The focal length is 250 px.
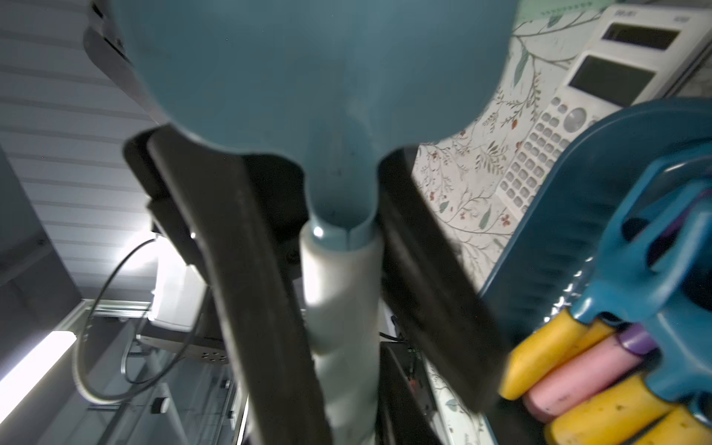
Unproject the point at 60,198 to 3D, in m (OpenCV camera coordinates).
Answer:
(-0.706, -0.045, 0.618)

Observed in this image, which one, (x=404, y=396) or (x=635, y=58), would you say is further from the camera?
(x=635, y=58)

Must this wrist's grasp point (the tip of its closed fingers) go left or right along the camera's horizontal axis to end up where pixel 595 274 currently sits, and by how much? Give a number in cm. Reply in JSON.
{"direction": "right", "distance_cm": 15.7}

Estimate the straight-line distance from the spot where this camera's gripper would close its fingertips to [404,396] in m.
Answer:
0.031

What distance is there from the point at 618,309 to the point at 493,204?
0.184 meters

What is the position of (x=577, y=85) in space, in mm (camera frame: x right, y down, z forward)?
(197, -105, 210)

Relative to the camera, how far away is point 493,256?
308mm

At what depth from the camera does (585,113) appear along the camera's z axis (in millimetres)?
202

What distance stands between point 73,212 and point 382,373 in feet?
2.935

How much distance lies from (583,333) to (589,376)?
0.029 meters

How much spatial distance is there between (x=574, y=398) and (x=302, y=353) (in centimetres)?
23.6

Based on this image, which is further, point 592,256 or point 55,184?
point 55,184

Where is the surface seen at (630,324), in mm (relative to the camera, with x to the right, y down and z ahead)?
(182, 63, 159)

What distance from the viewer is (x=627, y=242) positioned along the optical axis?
0.145 m

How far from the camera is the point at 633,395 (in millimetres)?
148

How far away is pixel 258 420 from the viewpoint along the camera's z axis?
0.140ft

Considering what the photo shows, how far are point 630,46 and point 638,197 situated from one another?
0.112 m

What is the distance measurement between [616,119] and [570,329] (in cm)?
12.5

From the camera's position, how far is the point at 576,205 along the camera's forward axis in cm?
17.7

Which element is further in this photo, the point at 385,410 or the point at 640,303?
the point at 640,303

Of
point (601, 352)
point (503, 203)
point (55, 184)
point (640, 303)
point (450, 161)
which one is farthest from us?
point (55, 184)

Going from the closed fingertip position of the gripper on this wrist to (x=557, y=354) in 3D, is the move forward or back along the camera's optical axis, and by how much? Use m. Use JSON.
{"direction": "forward", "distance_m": 0.085}

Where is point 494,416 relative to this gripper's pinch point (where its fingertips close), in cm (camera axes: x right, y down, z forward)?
(13.0, 11.1, 12.2)

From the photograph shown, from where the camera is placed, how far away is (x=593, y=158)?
0.159m

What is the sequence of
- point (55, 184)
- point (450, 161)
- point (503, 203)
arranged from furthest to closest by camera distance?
point (55, 184) → point (450, 161) → point (503, 203)

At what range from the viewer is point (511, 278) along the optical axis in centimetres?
20.8

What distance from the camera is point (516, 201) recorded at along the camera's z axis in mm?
268
